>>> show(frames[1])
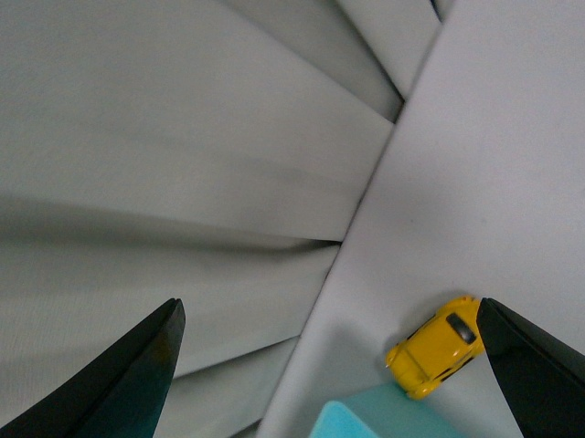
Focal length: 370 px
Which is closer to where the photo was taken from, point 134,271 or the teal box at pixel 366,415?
point 134,271
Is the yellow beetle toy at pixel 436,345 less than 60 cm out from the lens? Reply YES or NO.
YES
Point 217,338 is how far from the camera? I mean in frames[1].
approx. 30.1 cm
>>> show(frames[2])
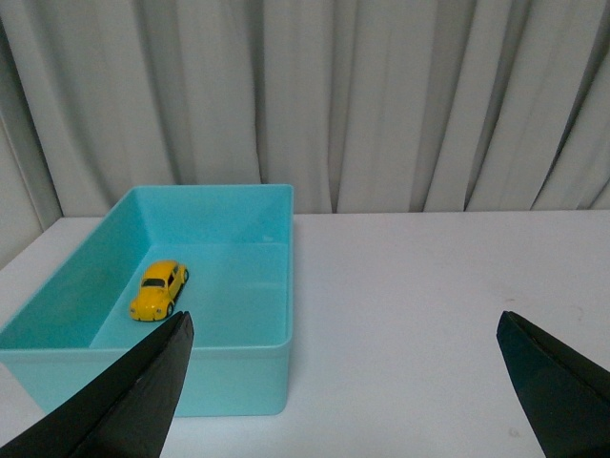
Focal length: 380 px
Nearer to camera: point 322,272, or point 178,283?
point 178,283
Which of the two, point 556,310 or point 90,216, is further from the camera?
point 90,216
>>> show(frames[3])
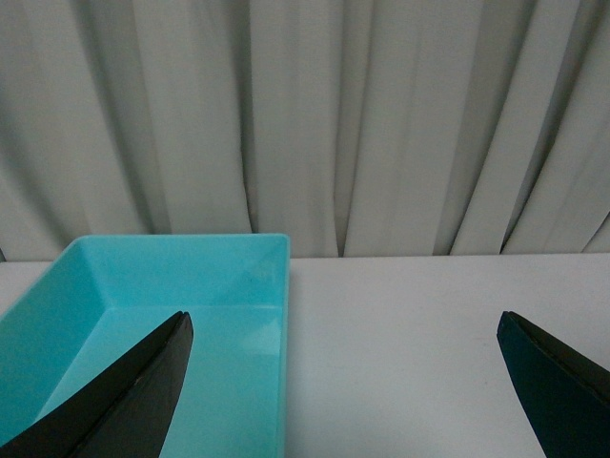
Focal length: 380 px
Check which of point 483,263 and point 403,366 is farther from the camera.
point 483,263
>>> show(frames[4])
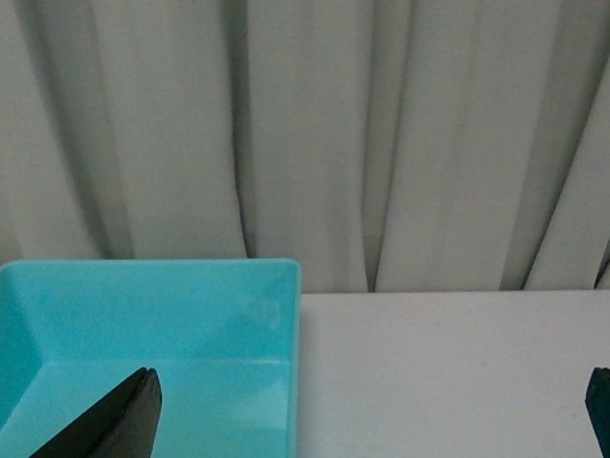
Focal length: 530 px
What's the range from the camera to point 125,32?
approx. 42.2 cm
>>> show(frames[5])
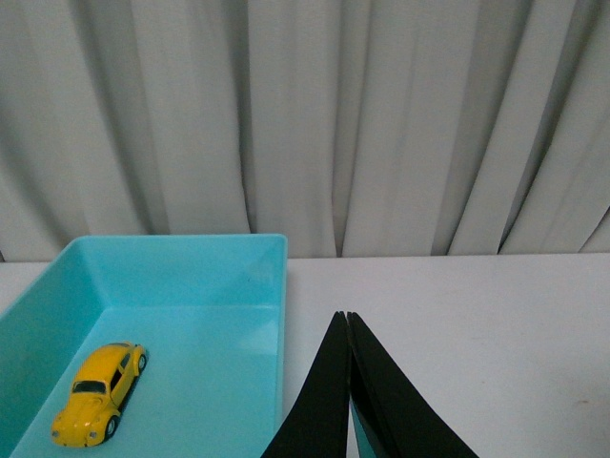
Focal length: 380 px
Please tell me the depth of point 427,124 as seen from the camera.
approx. 45.6 cm
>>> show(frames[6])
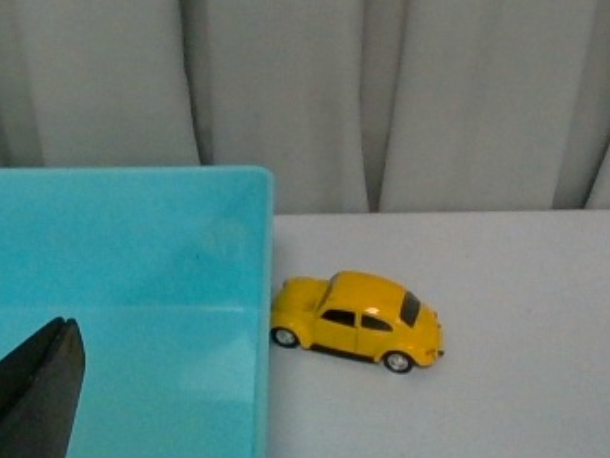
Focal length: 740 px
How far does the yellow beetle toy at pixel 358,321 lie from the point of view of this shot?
approx. 43.3 cm
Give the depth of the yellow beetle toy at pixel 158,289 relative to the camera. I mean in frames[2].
approx. 44.3 cm
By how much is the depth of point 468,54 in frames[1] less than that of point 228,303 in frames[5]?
12.8 cm
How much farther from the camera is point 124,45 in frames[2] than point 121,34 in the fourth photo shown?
9.2 cm
